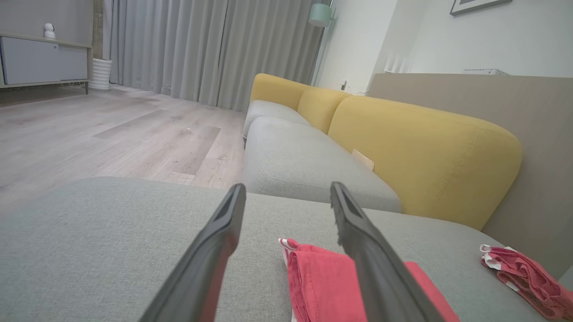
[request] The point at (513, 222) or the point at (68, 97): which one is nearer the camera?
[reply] the point at (513, 222)
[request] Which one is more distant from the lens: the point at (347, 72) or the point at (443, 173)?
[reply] the point at (347, 72)
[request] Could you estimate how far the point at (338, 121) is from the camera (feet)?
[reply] 5.3 feet
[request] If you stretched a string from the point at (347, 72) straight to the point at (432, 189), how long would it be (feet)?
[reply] 6.5 feet
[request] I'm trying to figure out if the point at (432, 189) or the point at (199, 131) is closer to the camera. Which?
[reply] the point at (432, 189)
